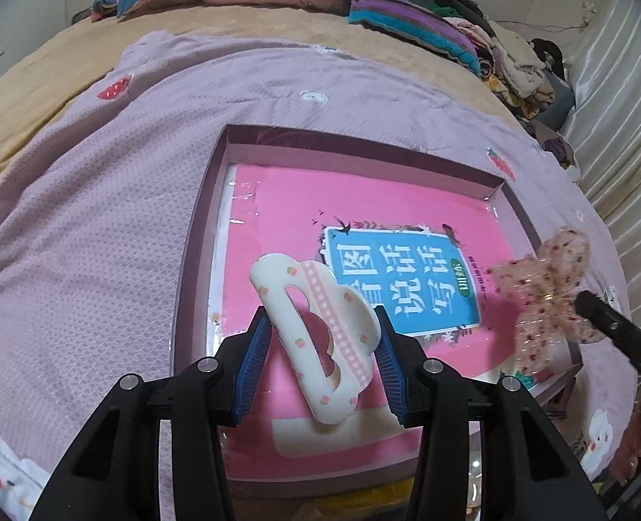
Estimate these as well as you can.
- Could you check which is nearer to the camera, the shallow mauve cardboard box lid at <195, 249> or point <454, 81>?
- the shallow mauve cardboard box lid at <195, 249>
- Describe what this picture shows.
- A black gripper with blue pads is positioned around a white and pink hair clip over a mauve box holding a pink sheet and a blue label, all on a lavender cloth, with folded fabrics in the background.
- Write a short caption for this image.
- Gripper reaching for a cloud-shaped hair clip
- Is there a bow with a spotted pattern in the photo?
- Yes, a sheer spotted bow is on the right side.
